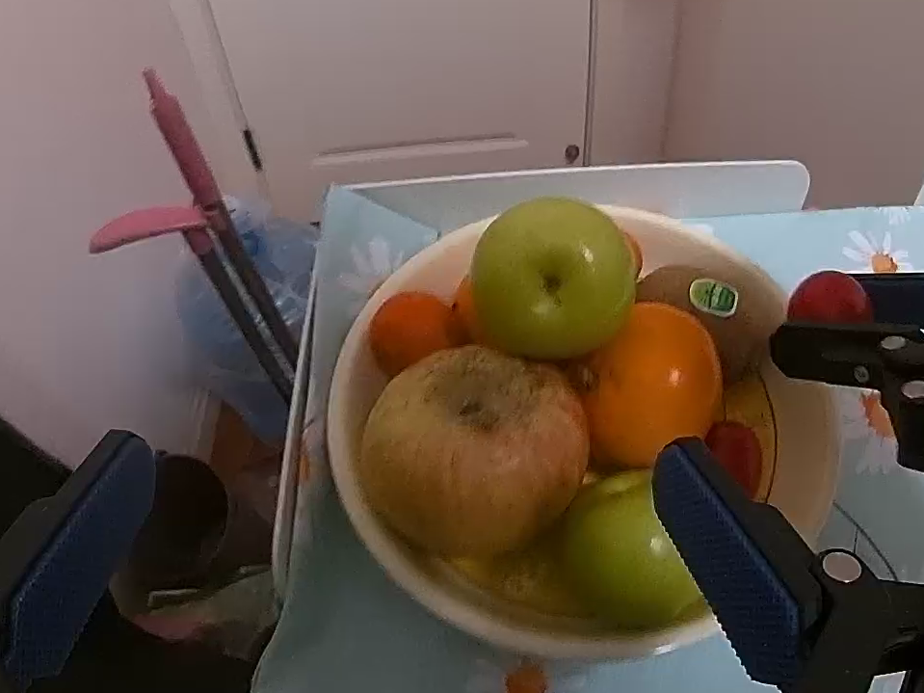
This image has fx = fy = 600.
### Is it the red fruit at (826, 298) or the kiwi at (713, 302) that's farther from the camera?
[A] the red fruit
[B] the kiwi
B

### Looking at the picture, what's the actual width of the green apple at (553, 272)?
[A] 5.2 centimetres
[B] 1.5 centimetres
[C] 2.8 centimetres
A

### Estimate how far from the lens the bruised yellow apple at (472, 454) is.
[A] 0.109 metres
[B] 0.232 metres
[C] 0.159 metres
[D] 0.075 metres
C

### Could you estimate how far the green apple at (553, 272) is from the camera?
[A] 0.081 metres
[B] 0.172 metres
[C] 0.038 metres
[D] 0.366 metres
B

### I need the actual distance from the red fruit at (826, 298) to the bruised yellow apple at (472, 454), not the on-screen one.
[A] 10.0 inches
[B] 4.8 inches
B

